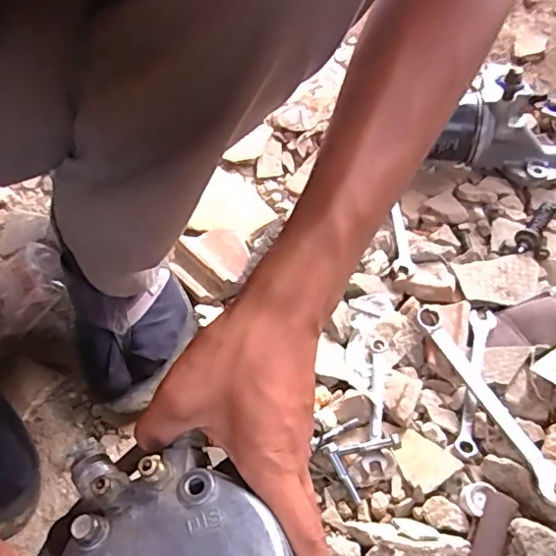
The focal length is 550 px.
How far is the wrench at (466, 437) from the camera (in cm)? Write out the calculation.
Opposite edges: (484, 308), (466, 460)
Actual size across the view ≈ 14.2 cm
Size in the image = √((484 - 466)² + (460 - 308)²) = 153 px
Depth = focal length × actual size / size in the image = 550 × 14.2 / 153 = 51.0 cm
